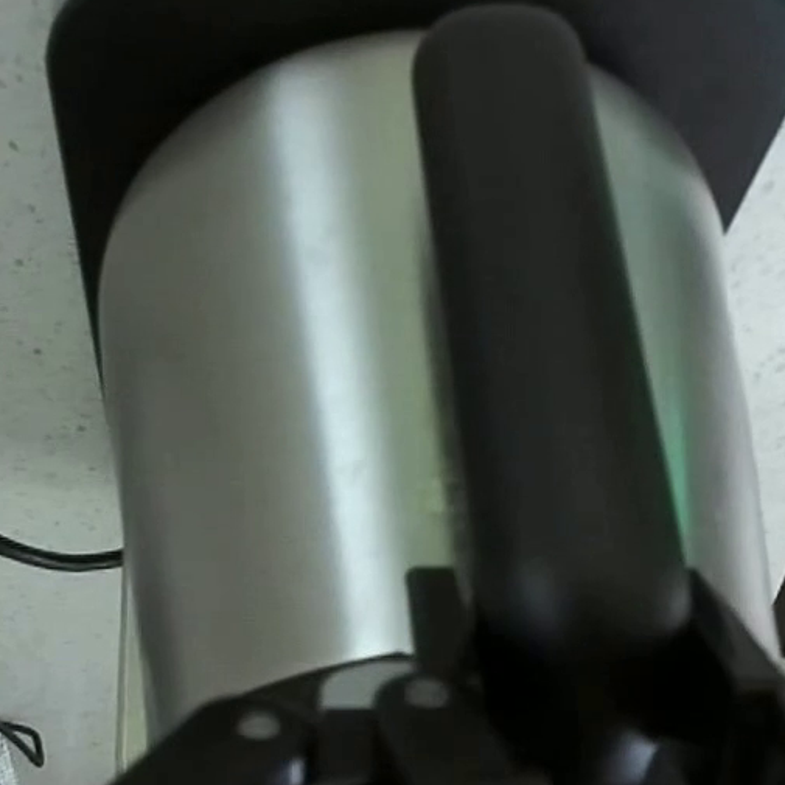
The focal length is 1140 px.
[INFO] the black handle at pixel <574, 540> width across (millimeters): 29
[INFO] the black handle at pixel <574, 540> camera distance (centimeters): 15.5
